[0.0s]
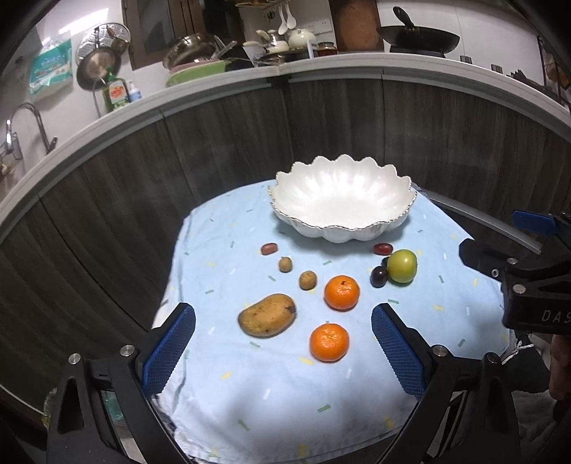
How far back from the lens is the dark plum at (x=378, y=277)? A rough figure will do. The camera is 28 cm from the dark plum at (x=378, y=277).
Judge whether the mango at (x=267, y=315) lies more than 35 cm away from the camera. no
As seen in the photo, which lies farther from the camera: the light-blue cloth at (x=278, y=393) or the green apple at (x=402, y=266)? The green apple is deeper.
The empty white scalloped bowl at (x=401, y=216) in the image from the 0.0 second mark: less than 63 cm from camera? yes
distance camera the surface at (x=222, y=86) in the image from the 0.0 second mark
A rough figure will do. 51 cm, roughly.
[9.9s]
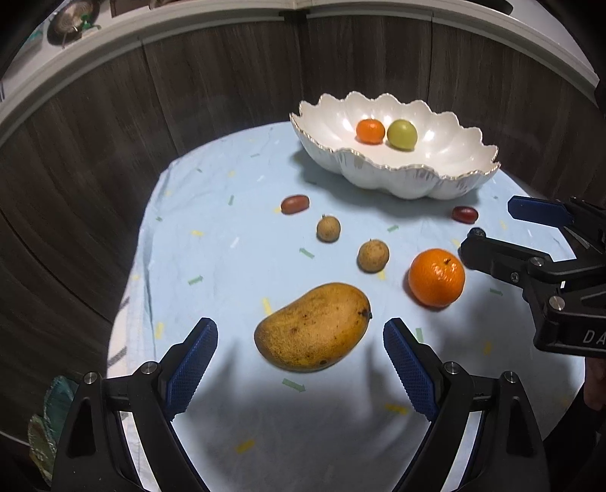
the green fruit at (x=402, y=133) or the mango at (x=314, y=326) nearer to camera The mango is nearer the lens.
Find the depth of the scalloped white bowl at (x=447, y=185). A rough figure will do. The scalloped white bowl at (x=447, y=185) sits about 18 cm away.
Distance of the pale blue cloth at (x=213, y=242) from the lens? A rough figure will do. 22 cm or so.
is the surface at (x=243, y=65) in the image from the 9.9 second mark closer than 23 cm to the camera no
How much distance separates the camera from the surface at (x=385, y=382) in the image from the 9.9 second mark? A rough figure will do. It's 13 cm away.
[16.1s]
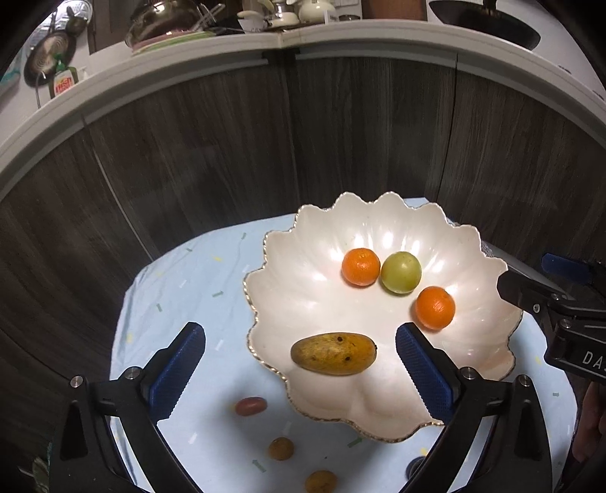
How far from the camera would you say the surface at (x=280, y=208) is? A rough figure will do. I'd estimate 65 cm.
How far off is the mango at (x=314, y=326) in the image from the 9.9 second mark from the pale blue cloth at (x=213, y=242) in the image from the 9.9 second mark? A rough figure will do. The distance is about 14 cm.
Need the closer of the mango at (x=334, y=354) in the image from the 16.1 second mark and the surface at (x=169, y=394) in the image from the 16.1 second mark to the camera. The surface at (x=169, y=394) in the image from the 16.1 second mark sits closer.
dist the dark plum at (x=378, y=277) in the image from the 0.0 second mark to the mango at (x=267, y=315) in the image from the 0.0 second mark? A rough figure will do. Best guess: 16 cm.
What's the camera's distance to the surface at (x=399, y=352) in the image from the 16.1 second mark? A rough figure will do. Approximately 10 cm.
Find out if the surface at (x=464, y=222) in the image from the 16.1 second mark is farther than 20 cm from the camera yes
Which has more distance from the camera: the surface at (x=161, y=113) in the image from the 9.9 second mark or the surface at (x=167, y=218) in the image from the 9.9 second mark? The more distant is the surface at (x=161, y=113) in the image from the 9.9 second mark.
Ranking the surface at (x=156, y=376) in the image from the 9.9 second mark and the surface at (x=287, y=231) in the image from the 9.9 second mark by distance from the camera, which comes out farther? I'd go with the surface at (x=287, y=231) in the image from the 9.9 second mark.
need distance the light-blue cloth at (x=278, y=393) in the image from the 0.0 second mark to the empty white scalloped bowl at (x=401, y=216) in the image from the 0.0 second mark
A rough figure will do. Straight line: 30 cm.
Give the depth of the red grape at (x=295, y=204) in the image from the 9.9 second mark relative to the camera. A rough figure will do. The depth is 23 cm.
